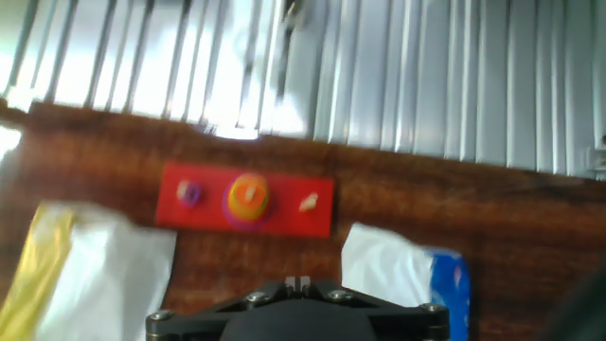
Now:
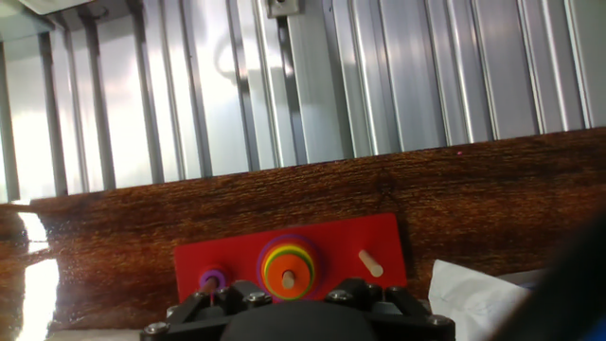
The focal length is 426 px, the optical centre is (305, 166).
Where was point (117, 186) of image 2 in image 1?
[133, 113]
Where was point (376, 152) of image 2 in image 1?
[330, 140]
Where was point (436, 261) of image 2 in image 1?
[355, 224]
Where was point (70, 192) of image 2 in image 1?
[94, 108]
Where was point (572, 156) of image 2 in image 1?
[462, 178]
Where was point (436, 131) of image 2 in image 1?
[375, 136]
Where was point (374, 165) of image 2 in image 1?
[326, 148]
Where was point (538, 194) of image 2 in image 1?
[434, 198]
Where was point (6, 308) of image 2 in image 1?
[14, 178]
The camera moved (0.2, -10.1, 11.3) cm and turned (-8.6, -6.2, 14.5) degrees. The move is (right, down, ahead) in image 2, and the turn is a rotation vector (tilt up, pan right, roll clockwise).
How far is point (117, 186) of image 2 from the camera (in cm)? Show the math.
Same point in image 1: (133, 113)
Lens distortion: small
With the camera's turn undone = (133, 113) rotated by (8.6, 6.2, -14.5) degrees = (166, 89)
Shift in y = 89 - 186 = -97 px
Pixels from centre = 89 - 166 = -77 px
Depth = (focal length · move down - pixels from centre · move ahead) / shift = (426 · (-10.1) - (-77) · 11.3) / (-97) = (-4302.6 - (-870.1)) / (-97) = -3432.5 / (-97) = 35.4 cm
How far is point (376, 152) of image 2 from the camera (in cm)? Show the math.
Same point in image 1: (330, 140)
Lens distortion: small
With the camera's turn undone = (330, 140) rotated by (8.6, 6.2, -14.5) degrees = (362, 63)
Shift in y = 63 - 152 = -89 px
Pixels from centre = 63 - 166 = -103 px
Depth = (focal length · move down - pixels from centre · move ahead) / shift = (426 · (-10.1) - (-103) · 11.3) / (-89) = (-4302.6 - (-1163.9)) / (-89) = -3138.7 / (-89) = 35.3 cm
